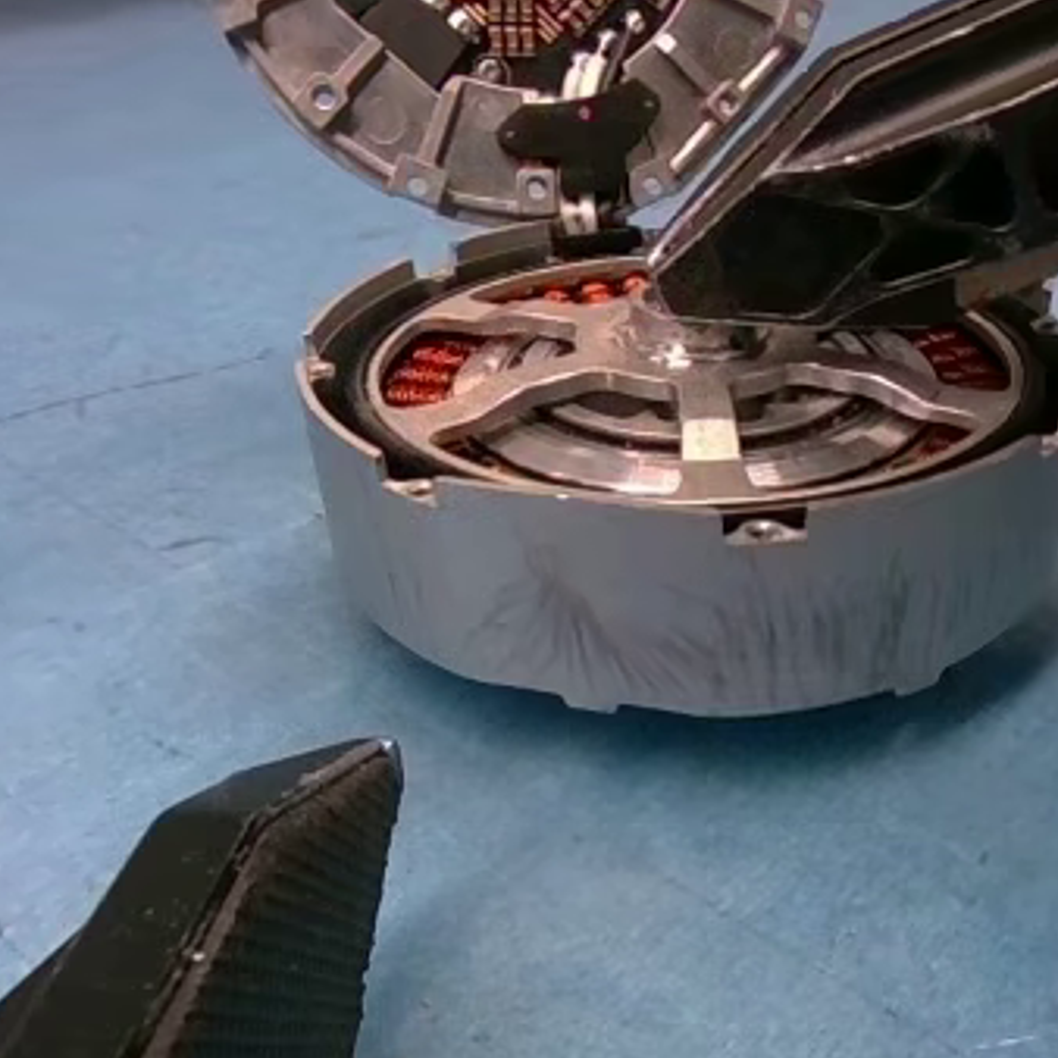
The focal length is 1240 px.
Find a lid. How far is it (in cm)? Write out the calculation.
Location: (502, 70)
Opposite edges: (261, 76), (774, 76)
Span in the image = 774 - 261 = 513 px
Actual span ~ 7.4 cm
Distance = focal length * actual span / span in the image = 1240 * 7.4 / 513 = 17.9 cm
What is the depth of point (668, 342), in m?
0.142
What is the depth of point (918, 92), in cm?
11.8
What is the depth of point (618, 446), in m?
0.135
